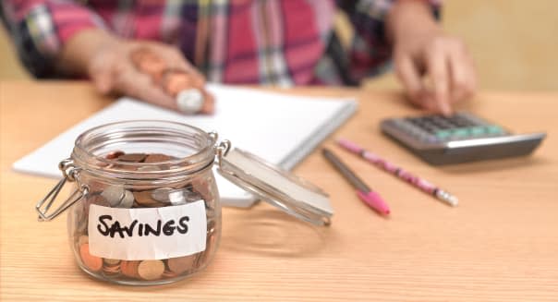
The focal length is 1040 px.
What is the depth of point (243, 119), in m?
0.96
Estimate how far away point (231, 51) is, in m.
1.24
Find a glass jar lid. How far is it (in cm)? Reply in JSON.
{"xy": [276, 186], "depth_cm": 69.4}
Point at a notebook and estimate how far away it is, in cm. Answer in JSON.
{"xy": [229, 120], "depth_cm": 95.6}
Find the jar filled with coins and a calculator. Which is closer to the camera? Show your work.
Jar filled with coins: at (160, 198), depth ≈ 65.3 cm
Calculator: at (458, 138), depth ≈ 89.7 cm
Comparison: 65.3 < 89.7
Closer: jar filled with coins
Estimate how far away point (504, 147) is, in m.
0.90
